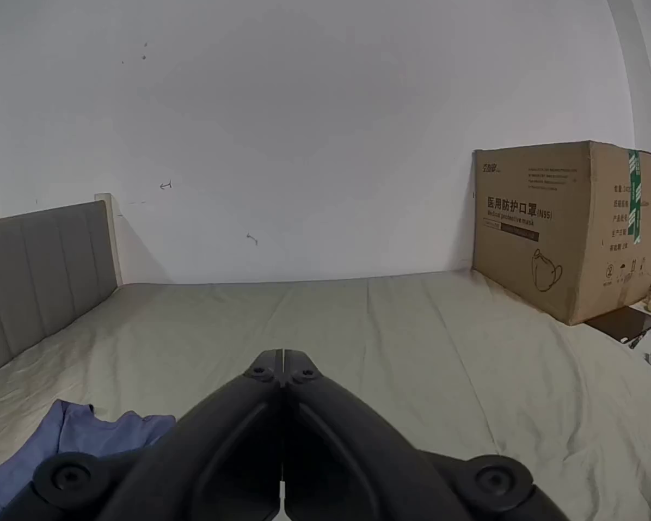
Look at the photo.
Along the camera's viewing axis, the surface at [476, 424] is 44 centimeters out.
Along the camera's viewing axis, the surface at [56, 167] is 97 centimeters out.
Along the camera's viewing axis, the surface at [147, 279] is 115 centimeters out.
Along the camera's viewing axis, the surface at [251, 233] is 115 centimeters out.
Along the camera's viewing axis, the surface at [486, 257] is 116 centimeters out.
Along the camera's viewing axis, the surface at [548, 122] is 112 centimeters out.
